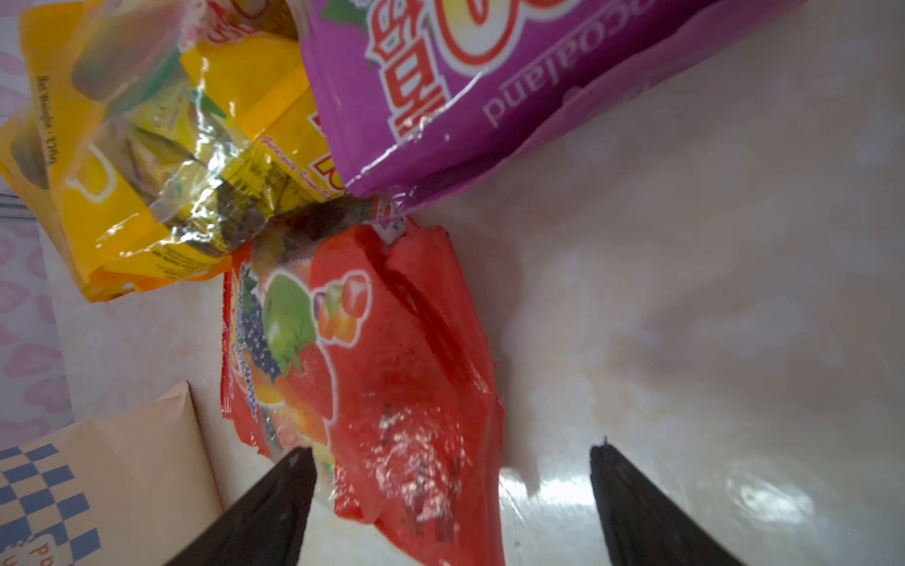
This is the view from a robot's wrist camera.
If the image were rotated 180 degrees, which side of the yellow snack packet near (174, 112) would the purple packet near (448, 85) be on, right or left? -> left
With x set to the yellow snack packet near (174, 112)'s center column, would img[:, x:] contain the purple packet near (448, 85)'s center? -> yes
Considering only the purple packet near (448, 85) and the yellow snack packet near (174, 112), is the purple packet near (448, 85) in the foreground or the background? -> the foreground
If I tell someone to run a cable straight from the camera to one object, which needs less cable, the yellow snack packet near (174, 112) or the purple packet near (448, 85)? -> the purple packet
